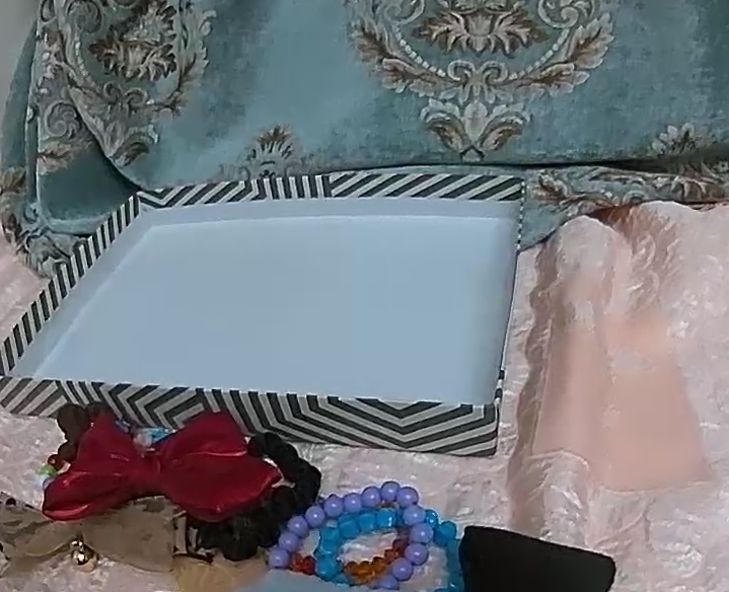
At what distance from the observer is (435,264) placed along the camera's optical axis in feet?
1.382

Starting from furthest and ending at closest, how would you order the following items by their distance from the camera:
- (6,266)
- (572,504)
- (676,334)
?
1. (6,266)
2. (676,334)
3. (572,504)

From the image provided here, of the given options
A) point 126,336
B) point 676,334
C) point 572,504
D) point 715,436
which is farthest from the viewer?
point 126,336

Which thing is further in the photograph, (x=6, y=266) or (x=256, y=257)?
(x=6, y=266)

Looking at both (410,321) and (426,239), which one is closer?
(410,321)

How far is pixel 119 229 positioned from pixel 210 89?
0.464ft

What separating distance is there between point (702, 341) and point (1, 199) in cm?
61.0

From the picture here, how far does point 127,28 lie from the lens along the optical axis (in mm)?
526

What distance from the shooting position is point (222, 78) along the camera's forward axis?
51.5cm

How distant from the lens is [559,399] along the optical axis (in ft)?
0.921

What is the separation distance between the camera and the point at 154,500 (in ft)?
0.873

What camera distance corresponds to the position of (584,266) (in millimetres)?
363

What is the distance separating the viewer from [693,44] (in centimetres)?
40.9

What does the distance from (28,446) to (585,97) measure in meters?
0.468

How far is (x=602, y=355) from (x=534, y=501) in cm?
10.0

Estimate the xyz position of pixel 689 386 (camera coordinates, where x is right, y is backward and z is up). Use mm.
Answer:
(175, -302, -44)

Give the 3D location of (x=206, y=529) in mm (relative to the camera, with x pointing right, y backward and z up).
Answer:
(-72, -255, -99)

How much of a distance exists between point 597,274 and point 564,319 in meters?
0.050

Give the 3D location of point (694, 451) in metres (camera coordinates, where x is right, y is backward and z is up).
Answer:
(0.158, -0.264, -0.071)

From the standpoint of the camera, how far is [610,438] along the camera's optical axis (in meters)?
0.276

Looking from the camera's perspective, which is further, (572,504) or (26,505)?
(26,505)

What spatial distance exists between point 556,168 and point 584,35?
0.376 feet

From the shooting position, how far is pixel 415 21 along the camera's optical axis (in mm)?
472
